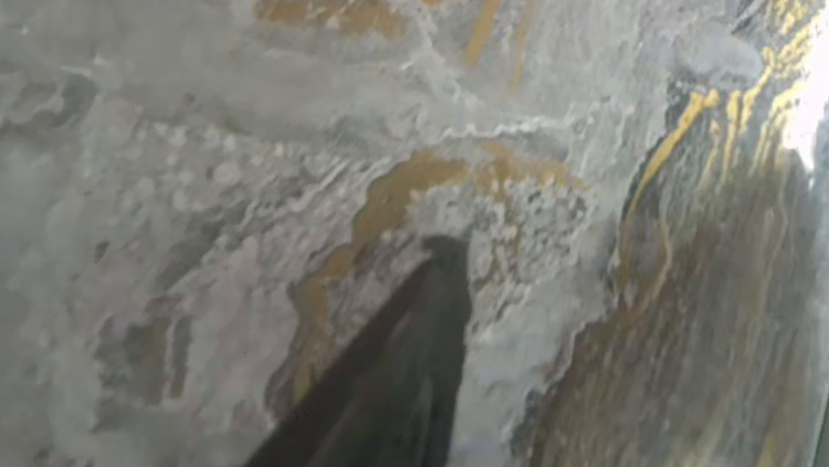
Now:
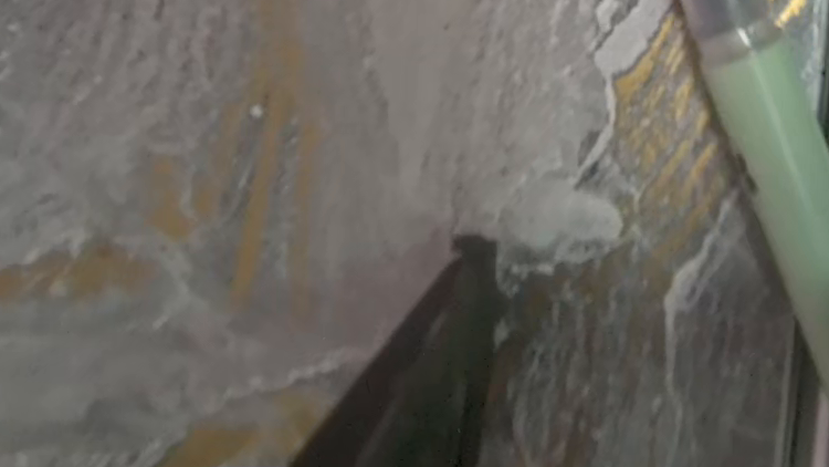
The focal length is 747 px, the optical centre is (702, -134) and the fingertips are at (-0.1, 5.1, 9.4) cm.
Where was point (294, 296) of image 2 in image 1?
[510, 68]
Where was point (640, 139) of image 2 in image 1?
[783, 8]
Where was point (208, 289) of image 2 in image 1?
[446, 48]
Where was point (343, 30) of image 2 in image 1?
out of view
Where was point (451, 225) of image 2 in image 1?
[636, 40]
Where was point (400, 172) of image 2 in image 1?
out of view
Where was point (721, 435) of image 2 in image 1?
[814, 247]
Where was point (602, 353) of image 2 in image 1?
[734, 163]
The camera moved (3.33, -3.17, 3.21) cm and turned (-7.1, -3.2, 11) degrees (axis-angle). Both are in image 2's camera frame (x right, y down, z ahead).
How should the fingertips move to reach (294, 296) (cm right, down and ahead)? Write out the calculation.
Match in image 1: (510, 68)
Lens distortion: small
With the camera's turn undone = (510, 68) rotated by (7.1, 3.2, -11) degrees = (590, -2)
Disparity in y = -2 - 296 = -298 px
Pixels from centre = -2 - (-134) = 132 px
Depth = (focal length * move down - pixels from centre * move ahead) / disparity = (747 * (-3.17) - 132 * 3.21) / (-298) = (-2367.99 - 423.72) / (-298) = -2791.71 / (-298) = 9.4 cm
Right of the camera ≈ -5.1 cm
Down from the camera ≈ 5.0 cm
From the fingertips = (right, down, depth) - fingertips = (-5.1, 5.0, 9.4) - (-0.1, 5.1, 9.4) = (-5.0, -0.1, 0.0) cm
If I closed now, would that point be between the fingertips? no
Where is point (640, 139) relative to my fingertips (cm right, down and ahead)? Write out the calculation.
Match in image 1: (783, 8)
Lens distortion: small
With the camera's turn undone = (783, 8) rotated by (7.1, 3.2, -11) degrees = (841, -107)
Disparity in y = -107 - 139 = -246 px
Pixels from centre = -107 - (-134) = 27 px
Depth = (focal length * move down - pixels from centre * move ahead) / disparity = (747 * (-3.17) - 27 * 3.21) / (-246) = (-2367.99 - 86.67) / (-246) = -2454.66 / (-246) = 10.0 cm
Right of the camera ≈ -0.8 cm
Down from the camera ≈ 3.4 cm
From the fingertips = (right, down, depth) - fingertips = (-0.8, 3.4, 10.0) - (-0.1, 5.1, 9.4) = (-0.7, -1.7, 0.6) cm
If I closed now, would that point be between the fingertips? maybe
